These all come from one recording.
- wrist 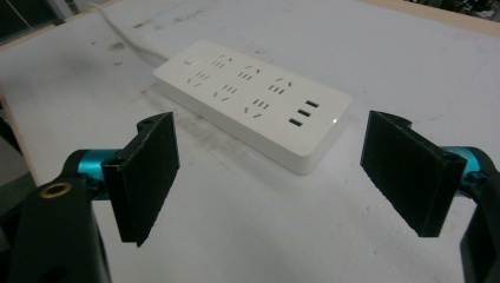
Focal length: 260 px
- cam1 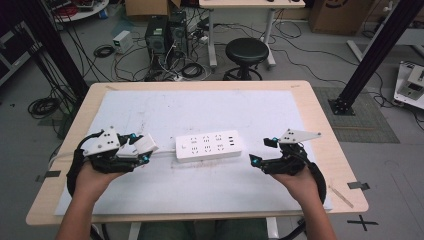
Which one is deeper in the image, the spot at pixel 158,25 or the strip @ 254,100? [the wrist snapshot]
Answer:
spot at pixel 158,25
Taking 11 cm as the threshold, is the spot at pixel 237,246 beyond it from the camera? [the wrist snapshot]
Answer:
Yes
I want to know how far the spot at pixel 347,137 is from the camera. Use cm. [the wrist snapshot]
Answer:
24.6
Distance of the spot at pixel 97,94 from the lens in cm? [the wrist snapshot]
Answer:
33.6
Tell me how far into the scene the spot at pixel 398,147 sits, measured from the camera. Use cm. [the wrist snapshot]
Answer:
9.1
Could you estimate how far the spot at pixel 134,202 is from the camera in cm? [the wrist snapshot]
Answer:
7.8
